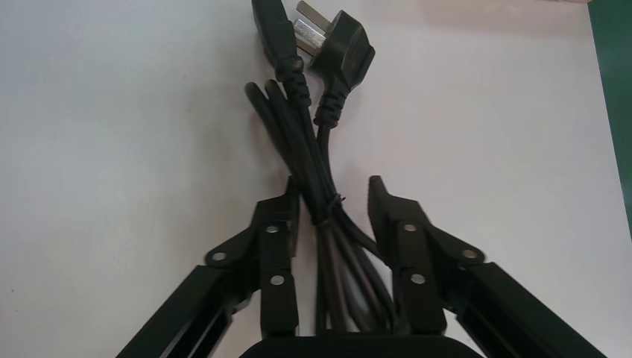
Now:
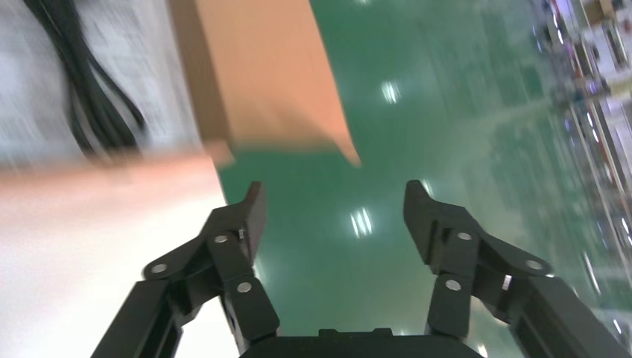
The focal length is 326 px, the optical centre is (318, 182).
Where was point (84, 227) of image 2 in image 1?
[474, 39]
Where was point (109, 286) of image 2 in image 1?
[491, 105]
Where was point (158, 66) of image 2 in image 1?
out of view
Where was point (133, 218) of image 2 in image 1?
[509, 43]
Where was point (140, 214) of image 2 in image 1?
[514, 41]
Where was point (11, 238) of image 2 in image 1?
[428, 31]
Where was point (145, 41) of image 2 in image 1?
out of view
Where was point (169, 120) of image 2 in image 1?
out of view
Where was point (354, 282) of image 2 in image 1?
out of view
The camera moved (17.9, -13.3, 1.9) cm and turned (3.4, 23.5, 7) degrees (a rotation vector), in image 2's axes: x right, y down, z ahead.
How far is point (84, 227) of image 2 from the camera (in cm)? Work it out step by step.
In image 1: (474, 39)
Lens distortion: small
With the camera's turn undone = (474, 39) rotated by (-3.4, -23.5, -7) degrees = (313, 65)
Disparity in x = 313 − 84 = 229 px
Pixels from centre = 313 − 318 = -5 px
Depth = (focal length × move right − pixels from centre × move ahead) / disparity = (326 × 17.9 − (-5) × 1.9) / 229 = (5835.4 − (-9.5)) / 229 = 5844.9 / 229 = 25.5 cm
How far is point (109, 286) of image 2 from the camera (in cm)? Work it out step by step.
In image 1: (491, 105)
Lens distortion: small
With the camera's turn undone = (491, 105) rotated by (-3.4, -23.5, -7) degrees = (335, 122)
Disparity in x = 335 − 109 = 226 px
Pixels from centre = 335 − 318 = 17 px
Depth = (focal length × move right − pixels from centre × move ahead) / disparity = (326 × 17.9 − 17 × 1.9) / 226 = (5835.4 − 32.3) / 226 = 5803.1 / 226 = 25.7 cm
